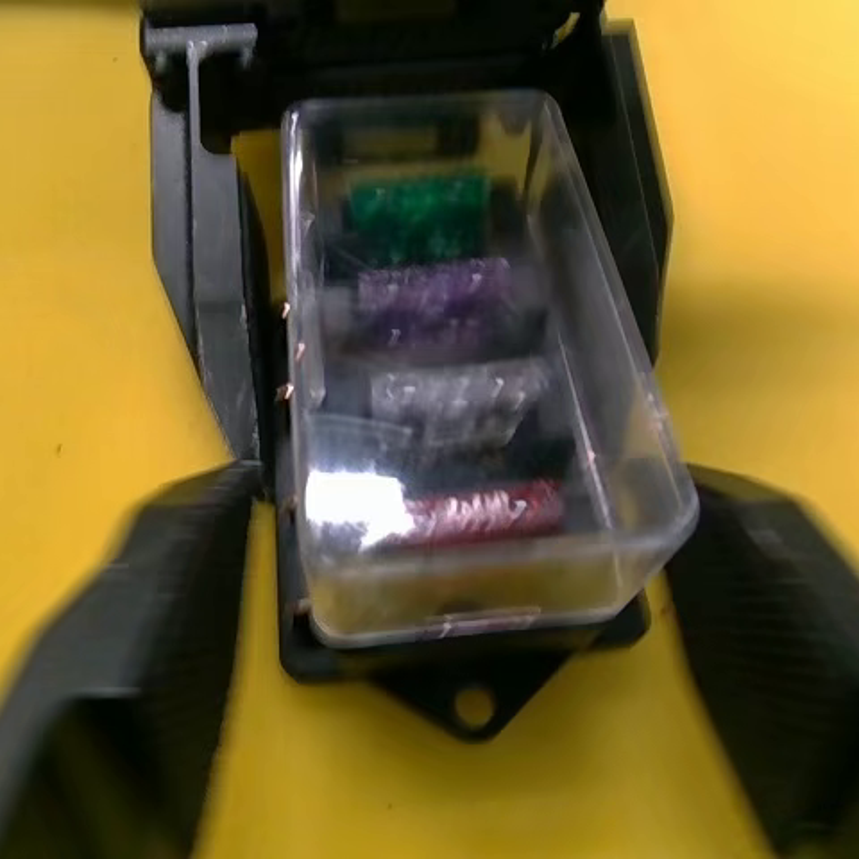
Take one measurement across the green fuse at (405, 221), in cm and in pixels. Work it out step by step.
Real size ≈ 1.9 cm
Endpoints: (355, 227), (484, 214)
Size in the image = sqrt((484 - 355)^2 + (227 - 214)^2) = 130 px
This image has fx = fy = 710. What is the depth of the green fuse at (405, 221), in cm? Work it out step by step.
Depth = focal length * real size / size in the image = 710 * 1.9 / 130 = 10.4 cm
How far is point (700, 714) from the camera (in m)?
0.09
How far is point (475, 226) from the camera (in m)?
0.10
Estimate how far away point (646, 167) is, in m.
0.11
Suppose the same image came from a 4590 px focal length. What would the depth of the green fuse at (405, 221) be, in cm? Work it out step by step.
Depth = focal length * real size / size in the image = 4590 * 1.9 / 130 = 67.1 cm
